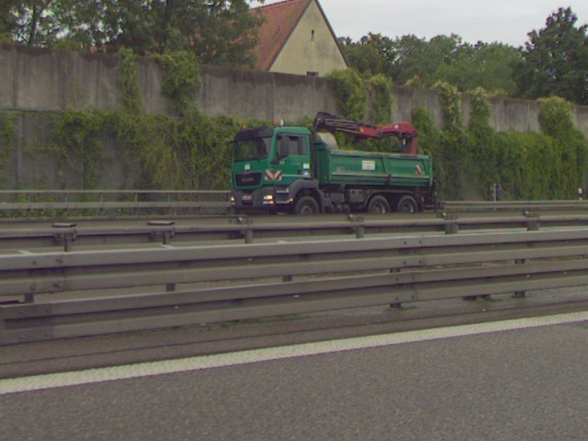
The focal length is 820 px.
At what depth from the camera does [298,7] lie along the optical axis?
47013 millimetres

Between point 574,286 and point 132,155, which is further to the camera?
point 132,155

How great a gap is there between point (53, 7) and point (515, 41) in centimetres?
5720

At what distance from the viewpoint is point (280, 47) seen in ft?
151

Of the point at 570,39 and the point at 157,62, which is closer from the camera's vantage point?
the point at 157,62

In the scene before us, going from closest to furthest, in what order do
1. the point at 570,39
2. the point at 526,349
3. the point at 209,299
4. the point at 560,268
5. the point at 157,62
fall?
the point at 526,349
the point at 209,299
the point at 560,268
the point at 157,62
the point at 570,39

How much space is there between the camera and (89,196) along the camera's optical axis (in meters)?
27.5

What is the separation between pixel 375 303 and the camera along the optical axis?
28.8 feet

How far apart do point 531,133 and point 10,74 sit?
31.9m

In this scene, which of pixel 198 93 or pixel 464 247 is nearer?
pixel 464 247

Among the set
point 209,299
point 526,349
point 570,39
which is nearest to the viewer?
point 526,349

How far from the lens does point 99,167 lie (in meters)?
30.4

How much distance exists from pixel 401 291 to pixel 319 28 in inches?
1621

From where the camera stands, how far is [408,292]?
8.89 meters

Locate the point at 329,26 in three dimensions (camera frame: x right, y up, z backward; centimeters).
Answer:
(202, 1101, -4861)

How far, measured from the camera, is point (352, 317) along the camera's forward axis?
8251 mm

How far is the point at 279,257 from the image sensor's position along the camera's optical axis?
25.3 feet

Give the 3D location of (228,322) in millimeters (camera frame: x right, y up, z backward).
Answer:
(-617, -880, -7514)

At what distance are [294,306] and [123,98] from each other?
81.8 feet

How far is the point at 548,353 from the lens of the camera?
22.9 ft

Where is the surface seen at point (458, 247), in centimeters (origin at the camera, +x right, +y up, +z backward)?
(173, -26, -929)

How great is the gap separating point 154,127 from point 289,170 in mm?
8018

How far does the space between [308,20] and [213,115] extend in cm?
1612
